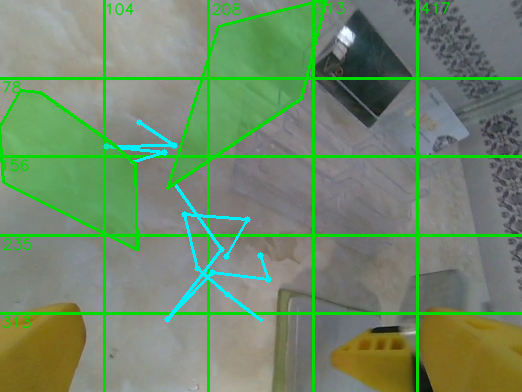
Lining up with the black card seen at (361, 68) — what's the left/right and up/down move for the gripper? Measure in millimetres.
right 84 millimetres, up 49 millimetres

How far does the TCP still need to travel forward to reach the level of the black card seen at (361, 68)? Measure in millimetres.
207 millimetres

